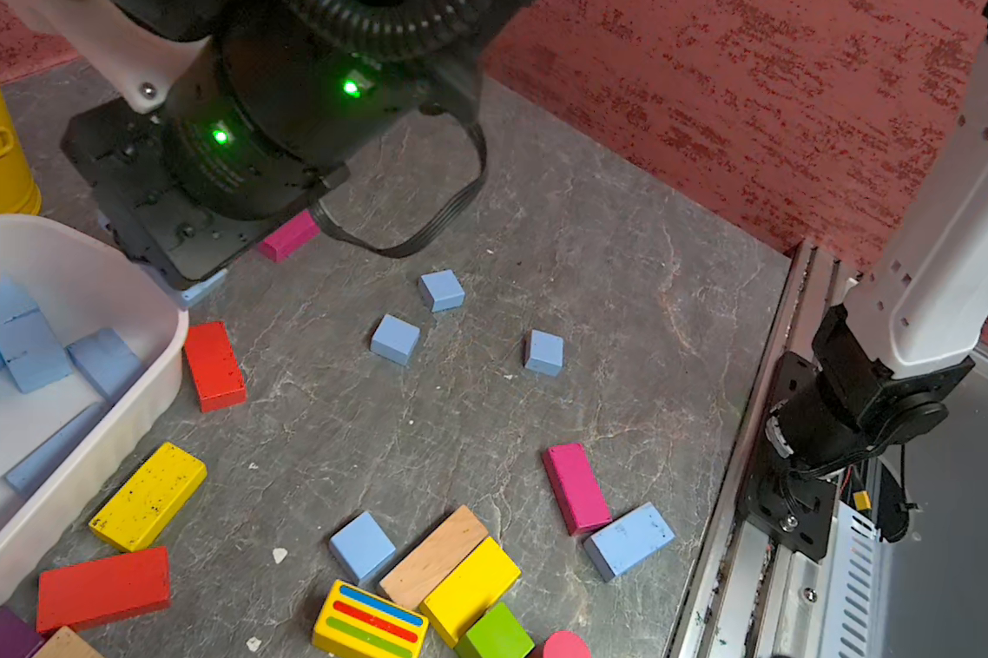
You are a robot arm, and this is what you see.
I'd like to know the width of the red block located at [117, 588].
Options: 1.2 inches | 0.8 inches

1.2 inches

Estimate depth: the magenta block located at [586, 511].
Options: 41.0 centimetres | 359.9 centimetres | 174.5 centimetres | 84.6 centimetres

41.0 centimetres

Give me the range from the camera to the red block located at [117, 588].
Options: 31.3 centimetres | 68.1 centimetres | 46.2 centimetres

31.3 centimetres

